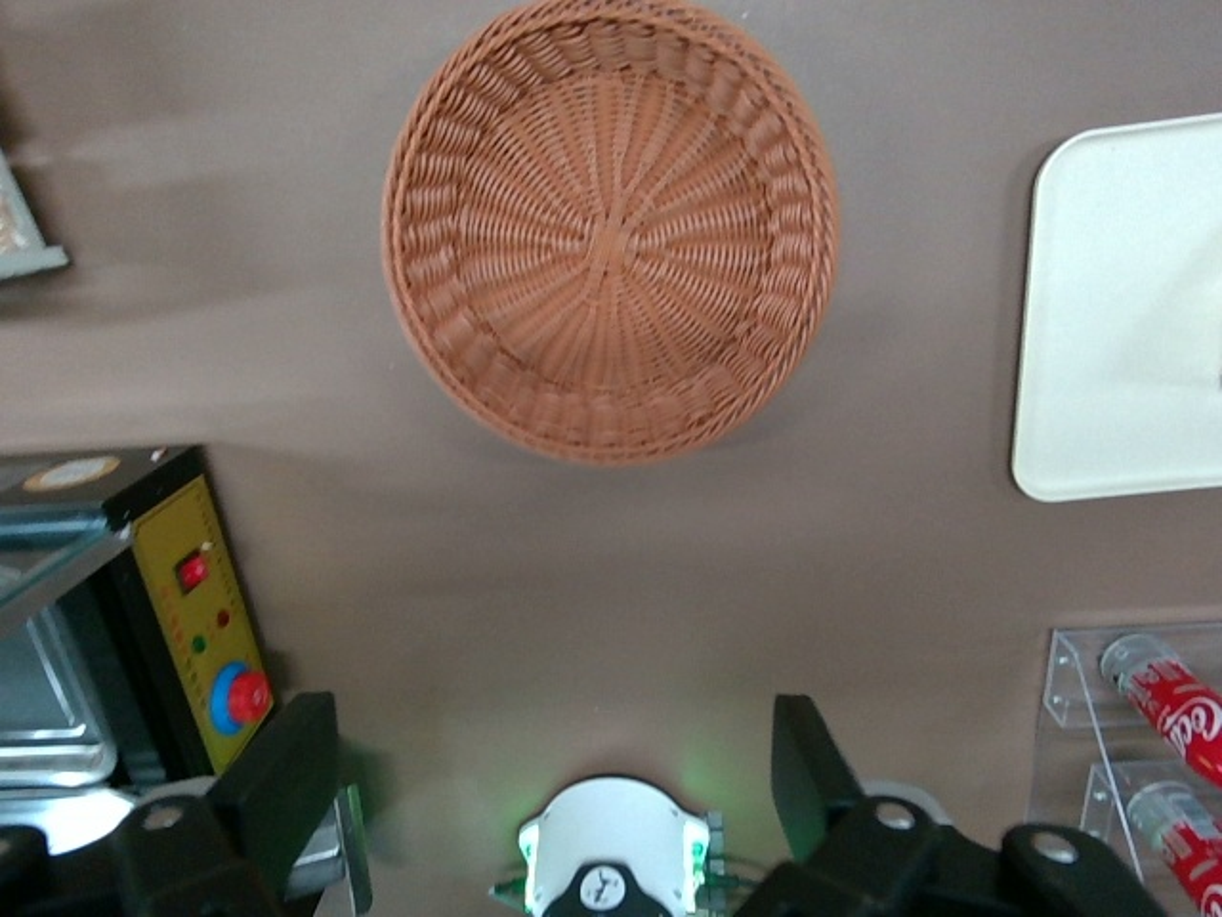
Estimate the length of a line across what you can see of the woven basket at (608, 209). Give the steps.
Real span ≈ 28.7 cm
Edges: (384, 232), (837, 232)
Span in the image = 837 - 384 = 453 px
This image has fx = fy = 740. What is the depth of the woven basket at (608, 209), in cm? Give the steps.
Distance from the camera = focal length * real span / span in the image = 740 * 28.7 / 453 = 46.9 cm
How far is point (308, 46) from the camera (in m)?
0.488
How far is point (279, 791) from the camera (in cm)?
12.3
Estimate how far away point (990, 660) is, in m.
0.644
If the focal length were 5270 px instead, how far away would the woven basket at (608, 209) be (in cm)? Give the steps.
Distance from the camera = focal length * real span / span in the image = 5270 * 28.7 / 453 = 333.9 cm
